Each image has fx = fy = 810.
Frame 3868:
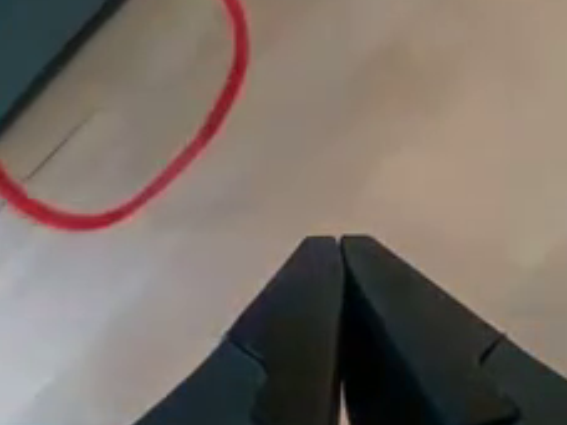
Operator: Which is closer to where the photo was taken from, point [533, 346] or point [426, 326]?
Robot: point [426, 326]
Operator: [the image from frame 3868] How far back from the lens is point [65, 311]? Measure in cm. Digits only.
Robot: 14.3
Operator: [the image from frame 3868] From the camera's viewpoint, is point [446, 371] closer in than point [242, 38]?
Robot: yes
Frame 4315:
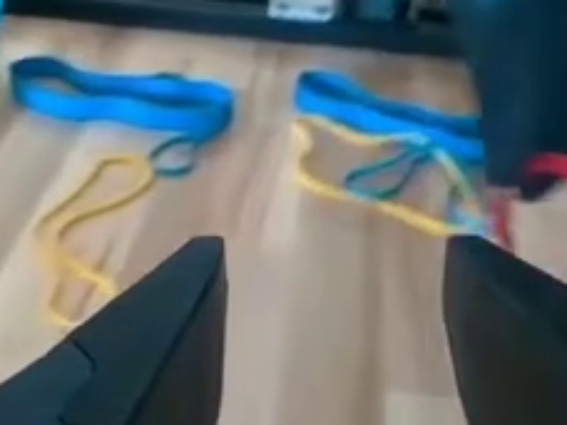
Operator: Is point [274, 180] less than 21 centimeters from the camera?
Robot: no
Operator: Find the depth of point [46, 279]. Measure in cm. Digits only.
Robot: 37.5
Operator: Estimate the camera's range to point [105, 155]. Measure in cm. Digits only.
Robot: 46.6
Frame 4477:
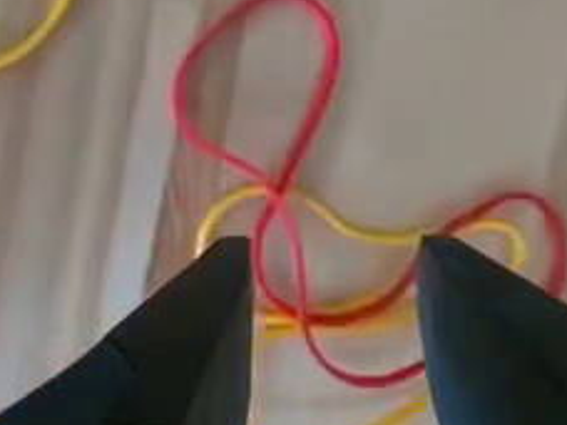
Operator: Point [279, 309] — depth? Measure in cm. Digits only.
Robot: 18.5
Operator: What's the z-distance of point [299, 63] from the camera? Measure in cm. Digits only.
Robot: 17.6
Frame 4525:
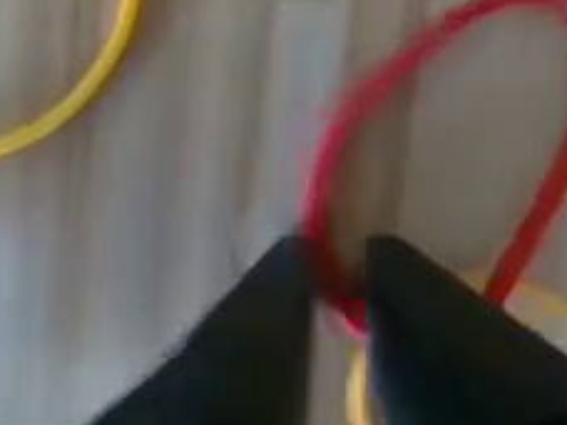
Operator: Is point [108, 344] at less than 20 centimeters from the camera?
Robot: yes
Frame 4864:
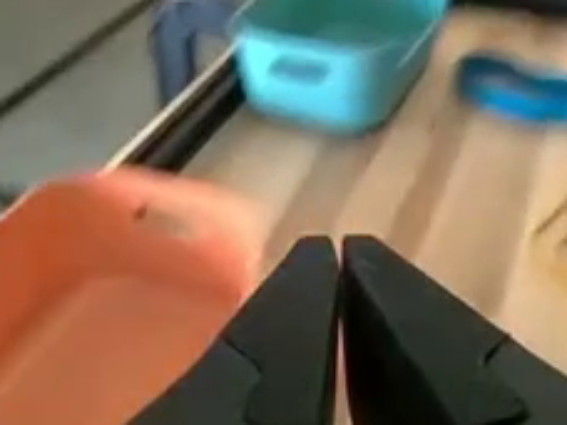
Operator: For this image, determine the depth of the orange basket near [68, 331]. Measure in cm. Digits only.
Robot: 34.9
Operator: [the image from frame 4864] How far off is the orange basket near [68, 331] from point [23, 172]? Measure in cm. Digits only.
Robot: 175.6
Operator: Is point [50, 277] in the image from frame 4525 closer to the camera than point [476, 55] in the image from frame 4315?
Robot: yes
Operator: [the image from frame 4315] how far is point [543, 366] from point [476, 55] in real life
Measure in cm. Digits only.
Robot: 9.6
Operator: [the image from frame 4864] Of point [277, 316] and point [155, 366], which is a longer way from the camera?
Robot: point [155, 366]
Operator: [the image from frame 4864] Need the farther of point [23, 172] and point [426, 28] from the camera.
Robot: point [23, 172]
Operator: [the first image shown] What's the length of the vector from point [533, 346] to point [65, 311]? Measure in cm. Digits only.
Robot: 7.8
